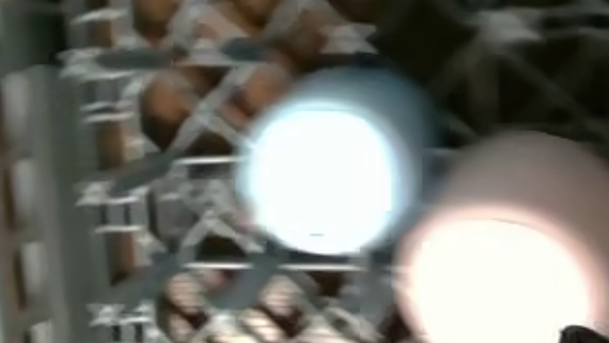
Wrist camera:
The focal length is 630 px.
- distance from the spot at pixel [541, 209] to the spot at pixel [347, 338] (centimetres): 16
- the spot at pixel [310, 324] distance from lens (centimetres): 33
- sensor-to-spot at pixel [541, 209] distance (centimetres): 19
